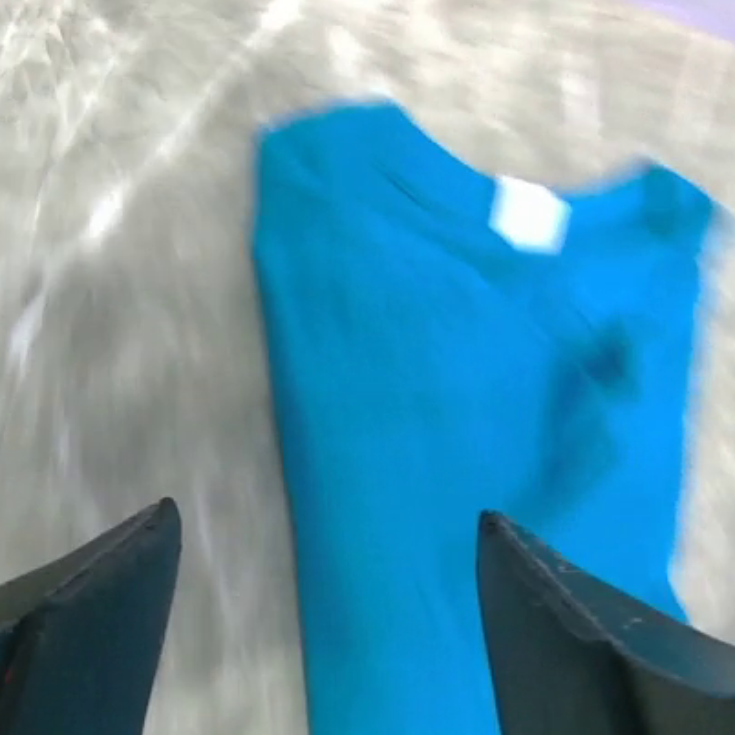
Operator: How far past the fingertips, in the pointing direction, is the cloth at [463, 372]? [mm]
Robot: 118
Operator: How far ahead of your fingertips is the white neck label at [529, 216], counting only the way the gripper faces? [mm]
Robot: 176
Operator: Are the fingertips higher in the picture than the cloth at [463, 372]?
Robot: no
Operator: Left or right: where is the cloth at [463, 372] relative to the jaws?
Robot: right
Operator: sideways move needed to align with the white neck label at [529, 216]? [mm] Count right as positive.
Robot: 75
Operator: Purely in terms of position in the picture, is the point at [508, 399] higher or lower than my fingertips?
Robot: higher
